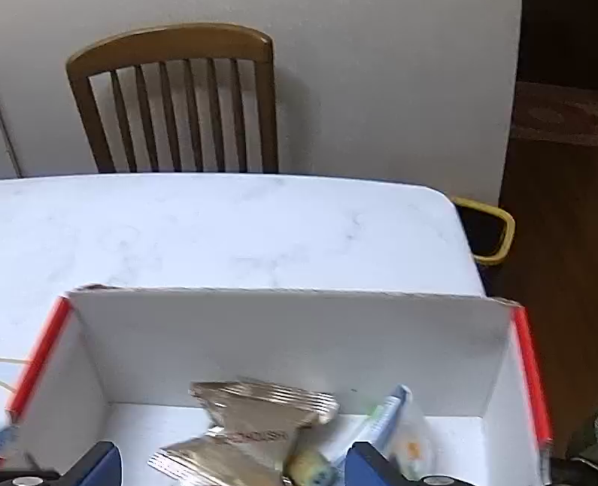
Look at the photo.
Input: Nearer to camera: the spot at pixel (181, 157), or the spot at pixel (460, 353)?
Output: That would be the spot at pixel (460, 353).
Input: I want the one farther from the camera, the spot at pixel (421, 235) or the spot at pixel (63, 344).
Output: the spot at pixel (421, 235)
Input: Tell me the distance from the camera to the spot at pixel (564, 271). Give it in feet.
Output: That's 5.4 feet.
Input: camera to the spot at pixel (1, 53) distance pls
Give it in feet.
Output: Roughly 4.0 feet.
